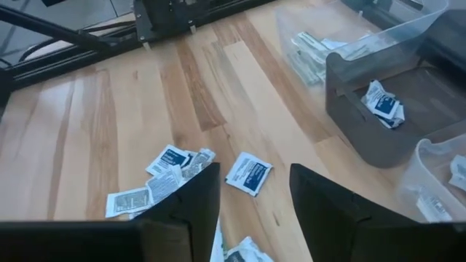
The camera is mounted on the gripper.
what is distance of the small white packet @ (250, 170) to the camera
I need it in cm.
=> 30.1 cm
To pick up the small white packet @ (250, 170), how wide is it across? I need it in cm.
=> 4.5 cm
